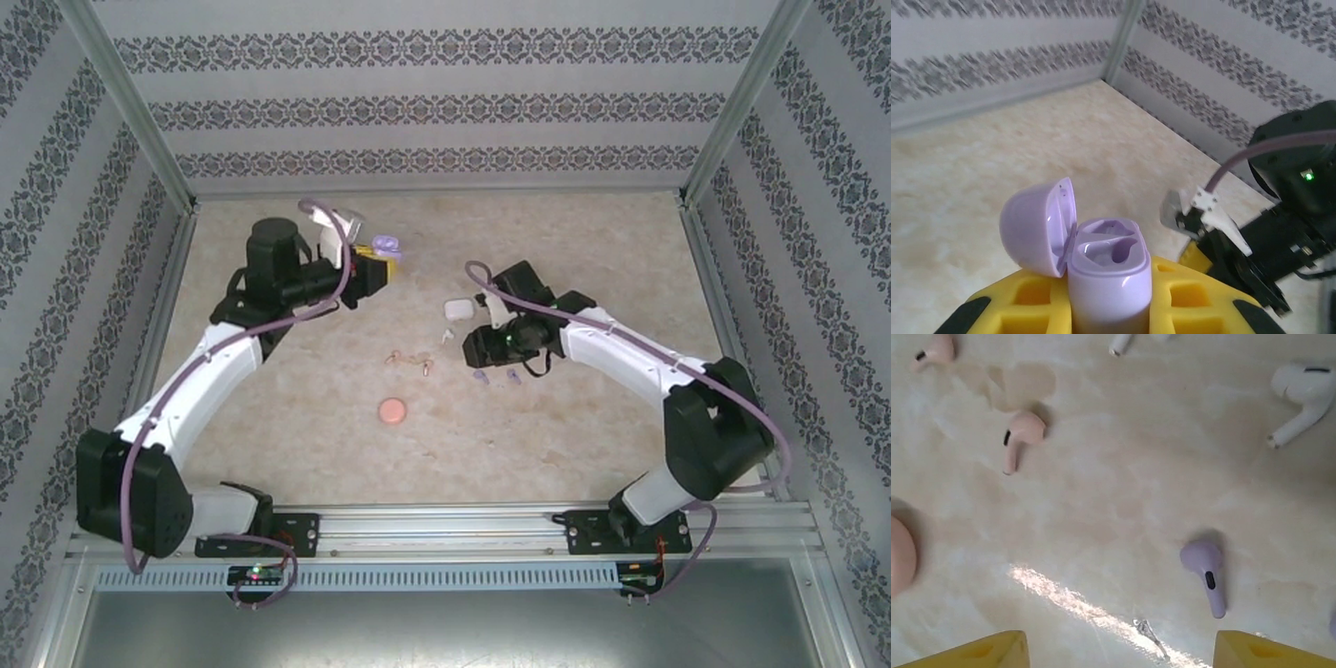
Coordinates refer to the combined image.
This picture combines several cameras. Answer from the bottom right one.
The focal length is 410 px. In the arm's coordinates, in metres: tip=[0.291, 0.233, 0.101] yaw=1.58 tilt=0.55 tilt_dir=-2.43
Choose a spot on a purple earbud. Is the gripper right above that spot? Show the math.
Purple earbud: pixel (1208, 573)
Where the gripper would land: (1194, 571)
Gap right in the picture ≈ 0.007 m
Gap up in the picture ≈ 0.001 m
Picture right, in the arm's axes = (cos(yaw), sin(yaw)) = (cos(1.58), sin(1.58)) = (-0.009, 1.000)
Picture up, in the arm's axes = (-sin(yaw), cos(yaw)) = (-1.000, -0.009)
Move = gap right × picture right + gap up × picture up = 0.007 × (-0.009, 1.000) + 0.001 × (-1.000, -0.009) = (-0.001, 0.007) m
Target = tip + move = (0.291, 0.233) + (-0.001, 0.007) = (0.290, 0.240) m
Length of the move = √((-0.001)² + 0.007²) = 0.007 m
Lined up (within 0.02 m)? 0.007 < 0.02, so yes
